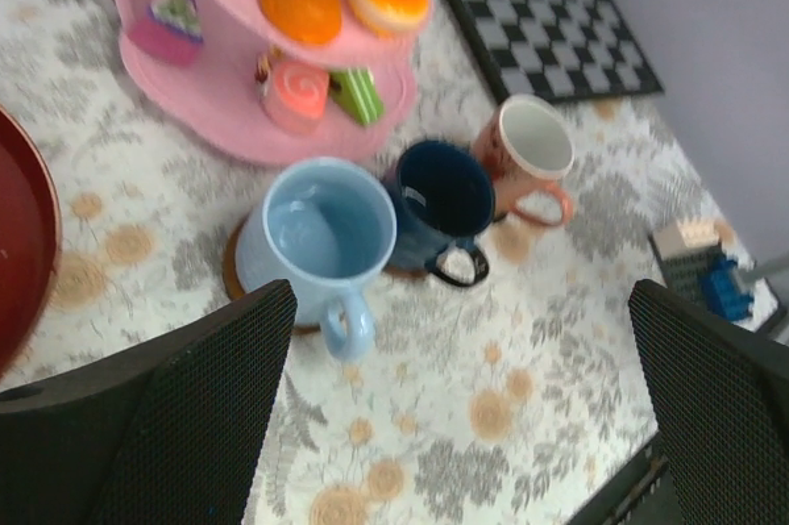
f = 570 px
gripper pushed 23 centimeters where it points... still short of the pink swirl pastry? yes
Forward gap along the approach axis between gripper tips and the light-blue cup, in cm? 19.3 centimeters in the pointing direction.
Sideways distance, fingertips to the light-blue cup, in cm? 12.2 centimeters left, more or less.
